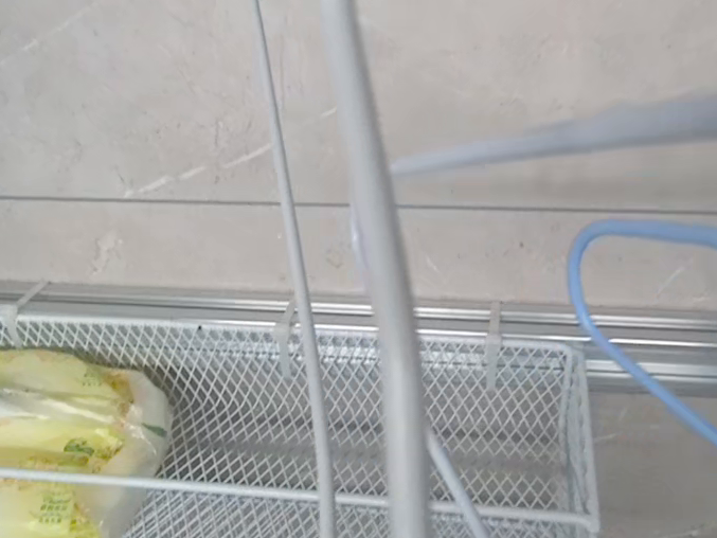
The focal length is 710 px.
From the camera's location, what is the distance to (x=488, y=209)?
345 millimetres

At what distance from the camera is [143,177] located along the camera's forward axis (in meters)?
0.378

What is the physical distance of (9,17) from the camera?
0.357 meters

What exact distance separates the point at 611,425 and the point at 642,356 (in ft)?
0.160

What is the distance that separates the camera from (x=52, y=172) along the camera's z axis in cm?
38.8

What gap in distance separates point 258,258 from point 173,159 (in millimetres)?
61

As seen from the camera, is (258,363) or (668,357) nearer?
(668,357)

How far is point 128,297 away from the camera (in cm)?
40.2

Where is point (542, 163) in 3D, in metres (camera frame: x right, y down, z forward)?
(0.086, -0.044, 0.331)

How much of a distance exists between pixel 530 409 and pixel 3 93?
11.79 inches

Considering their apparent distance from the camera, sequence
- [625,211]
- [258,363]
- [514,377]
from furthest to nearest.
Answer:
[258,363] > [514,377] > [625,211]

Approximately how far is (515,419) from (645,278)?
9.6 centimetres

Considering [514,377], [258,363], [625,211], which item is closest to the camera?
[625,211]

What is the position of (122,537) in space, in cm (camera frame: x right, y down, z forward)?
(-10.9, 11.8, 32.9)

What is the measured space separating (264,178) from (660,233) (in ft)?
0.635

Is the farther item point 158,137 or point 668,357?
point 158,137

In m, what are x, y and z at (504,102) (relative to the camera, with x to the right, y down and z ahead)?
(0.066, -0.067, 0.323)

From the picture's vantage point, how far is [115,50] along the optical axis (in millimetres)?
353

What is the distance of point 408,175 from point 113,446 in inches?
7.24

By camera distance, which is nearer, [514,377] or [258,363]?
[514,377]

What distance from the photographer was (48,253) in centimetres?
41.1

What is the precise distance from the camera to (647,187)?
0.325 m

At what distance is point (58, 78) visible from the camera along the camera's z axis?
0.365 metres
